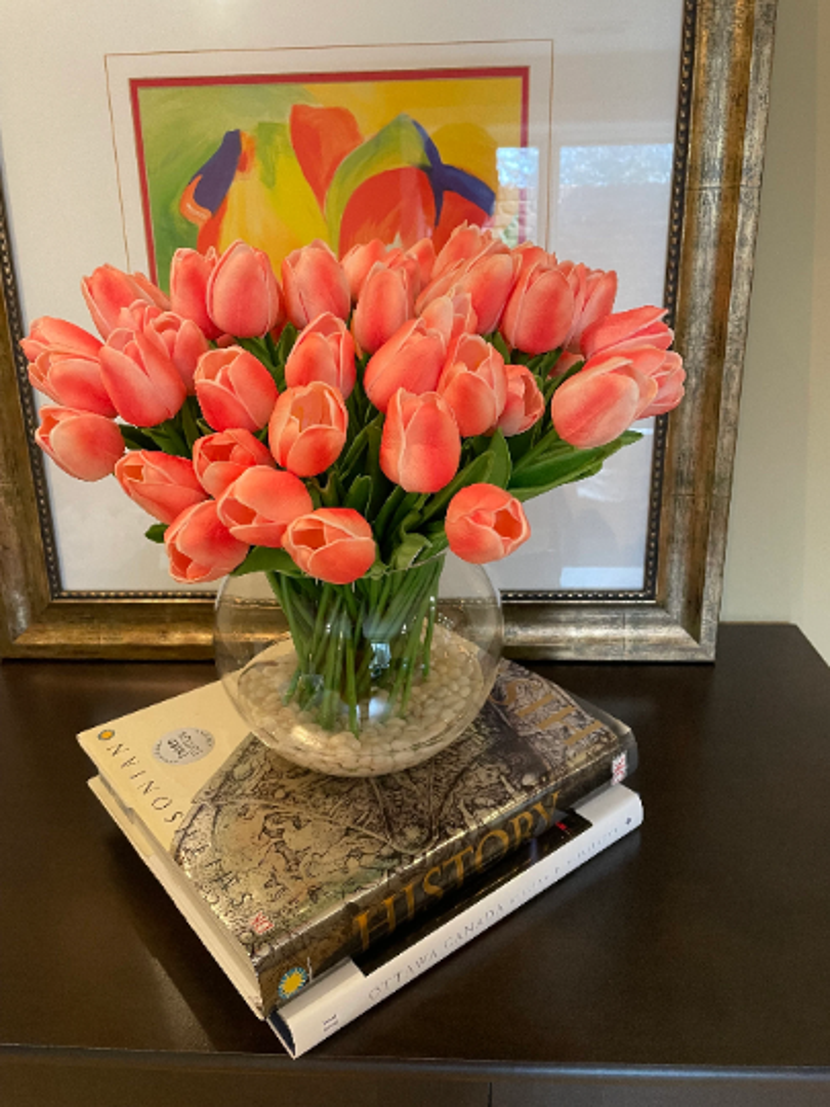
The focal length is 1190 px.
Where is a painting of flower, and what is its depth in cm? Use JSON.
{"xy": [324, 158], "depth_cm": 94.3}
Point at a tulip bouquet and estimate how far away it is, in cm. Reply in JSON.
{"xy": [349, 423], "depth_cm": 70.5}
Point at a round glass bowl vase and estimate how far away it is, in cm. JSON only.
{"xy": [359, 663], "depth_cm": 76.6}
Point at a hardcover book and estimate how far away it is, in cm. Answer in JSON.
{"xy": [339, 831], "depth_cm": 77.2}
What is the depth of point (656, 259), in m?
0.95
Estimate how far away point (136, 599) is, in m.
1.07
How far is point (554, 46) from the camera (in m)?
0.90
